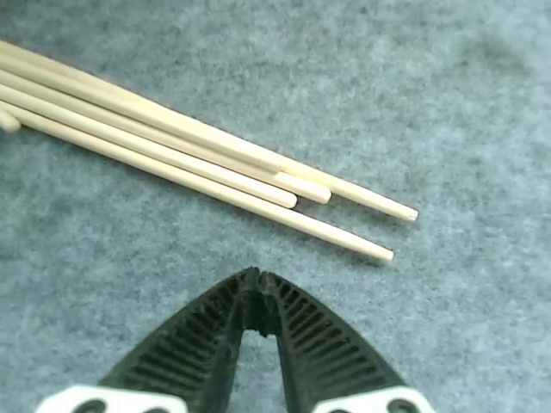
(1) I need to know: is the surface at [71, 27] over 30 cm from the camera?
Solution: No
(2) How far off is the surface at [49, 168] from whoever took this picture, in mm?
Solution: In camera coordinates, the surface at [49, 168] has a depth of 145 mm.
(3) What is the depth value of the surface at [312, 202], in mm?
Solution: The camera is separated from the surface at [312, 202] by 145 mm.
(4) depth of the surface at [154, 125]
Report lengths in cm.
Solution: From where the picture was taken, the surface at [154, 125] is about 14 cm away.
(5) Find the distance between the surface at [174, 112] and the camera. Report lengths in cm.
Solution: The range from the camera to the surface at [174, 112] is 14 cm.
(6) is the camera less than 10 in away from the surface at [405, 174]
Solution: Yes
